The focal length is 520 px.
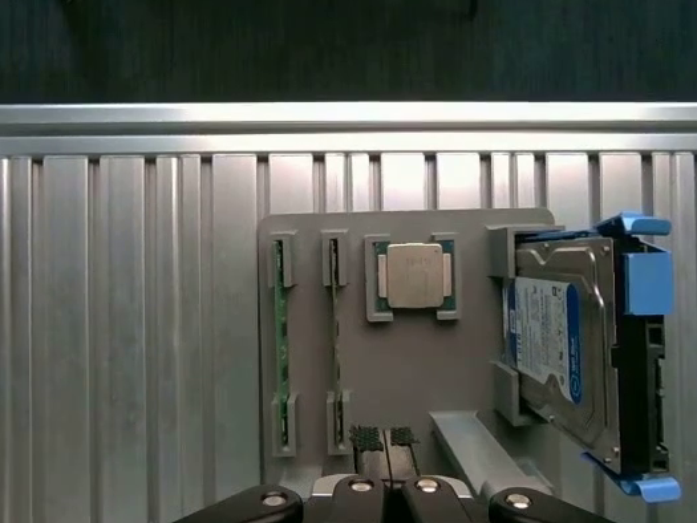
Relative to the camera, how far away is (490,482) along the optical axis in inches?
9.36

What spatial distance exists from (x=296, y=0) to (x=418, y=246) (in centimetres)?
106.0

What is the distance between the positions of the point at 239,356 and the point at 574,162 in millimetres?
278

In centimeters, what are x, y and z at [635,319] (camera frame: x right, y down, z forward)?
(12.1, 2.4, 21.8)

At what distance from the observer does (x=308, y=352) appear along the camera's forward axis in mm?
363

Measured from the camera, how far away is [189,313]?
37.1 cm

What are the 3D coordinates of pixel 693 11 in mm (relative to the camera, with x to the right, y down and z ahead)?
(855, -619, 1247)

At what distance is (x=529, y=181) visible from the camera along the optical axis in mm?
374

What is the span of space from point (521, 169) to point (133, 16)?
114.5 centimetres

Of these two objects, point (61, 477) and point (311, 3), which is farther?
point (311, 3)

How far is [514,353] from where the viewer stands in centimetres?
33.8

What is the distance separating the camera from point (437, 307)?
0.36 metres

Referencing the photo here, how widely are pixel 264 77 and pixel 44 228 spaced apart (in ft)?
3.03

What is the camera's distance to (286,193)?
1.217ft

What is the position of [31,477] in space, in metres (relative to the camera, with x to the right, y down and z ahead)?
(-0.222, 0.151, 0.370)

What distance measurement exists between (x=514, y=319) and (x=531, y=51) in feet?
3.58

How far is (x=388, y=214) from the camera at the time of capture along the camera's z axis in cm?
36.5

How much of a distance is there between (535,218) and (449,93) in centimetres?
92.9

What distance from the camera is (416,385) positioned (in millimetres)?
365

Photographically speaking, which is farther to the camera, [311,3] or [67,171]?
[311,3]
